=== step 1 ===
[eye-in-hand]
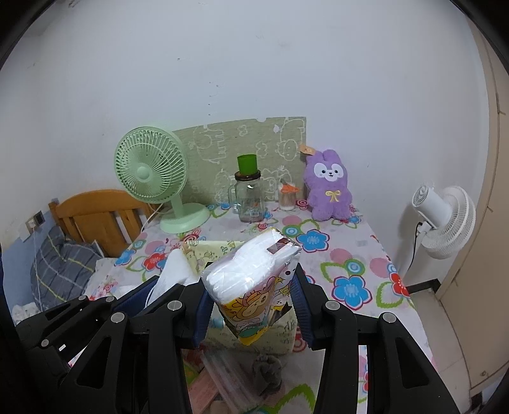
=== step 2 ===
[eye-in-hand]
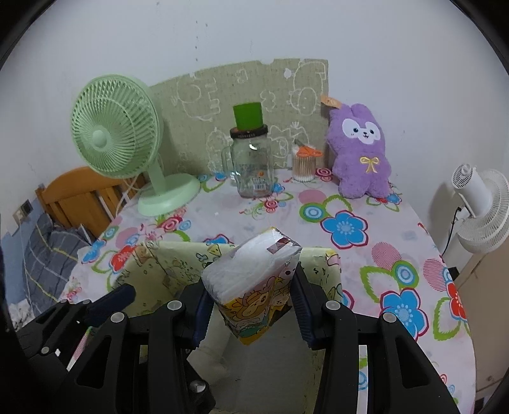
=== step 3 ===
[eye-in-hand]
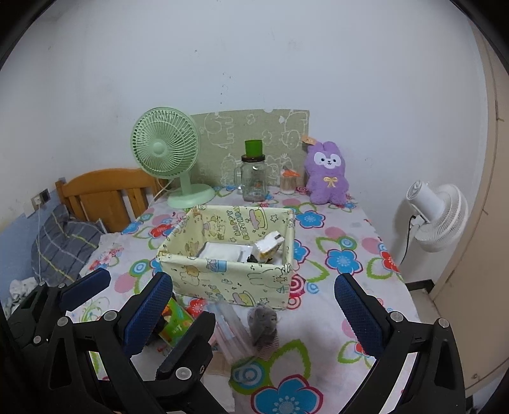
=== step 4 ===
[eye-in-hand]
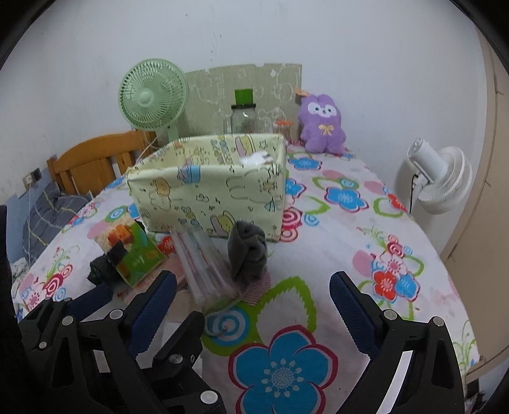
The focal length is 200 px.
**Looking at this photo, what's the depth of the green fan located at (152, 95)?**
382 mm

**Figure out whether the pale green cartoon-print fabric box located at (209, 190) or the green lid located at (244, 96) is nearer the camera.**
the pale green cartoon-print fabric box

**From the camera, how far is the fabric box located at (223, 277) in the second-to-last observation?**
260 mm

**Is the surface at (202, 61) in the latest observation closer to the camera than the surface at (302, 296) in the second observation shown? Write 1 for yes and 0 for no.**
0

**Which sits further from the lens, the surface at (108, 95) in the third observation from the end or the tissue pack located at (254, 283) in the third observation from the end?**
the surface at (108, 95) in the third observation from the end

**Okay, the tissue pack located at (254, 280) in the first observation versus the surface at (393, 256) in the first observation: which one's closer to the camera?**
the tissue pack located at (254, 280) in the first observation

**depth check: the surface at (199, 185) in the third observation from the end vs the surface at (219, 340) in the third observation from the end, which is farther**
the surface at (199, 185) in the third observation from the end

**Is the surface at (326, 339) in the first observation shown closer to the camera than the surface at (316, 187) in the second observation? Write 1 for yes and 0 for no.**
1

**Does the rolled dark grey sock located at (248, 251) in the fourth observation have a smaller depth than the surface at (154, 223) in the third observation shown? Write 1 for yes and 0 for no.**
1

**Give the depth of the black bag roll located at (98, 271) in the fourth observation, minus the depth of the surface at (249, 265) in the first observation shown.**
75 mm

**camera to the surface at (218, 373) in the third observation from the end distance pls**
140 mm

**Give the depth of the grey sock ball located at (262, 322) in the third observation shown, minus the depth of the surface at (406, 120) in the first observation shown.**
-261 mm

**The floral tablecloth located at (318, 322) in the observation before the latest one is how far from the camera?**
254 mm

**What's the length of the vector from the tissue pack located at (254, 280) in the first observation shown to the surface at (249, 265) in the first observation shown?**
9 mm

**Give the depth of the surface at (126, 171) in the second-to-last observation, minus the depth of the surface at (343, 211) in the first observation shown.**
206 mm

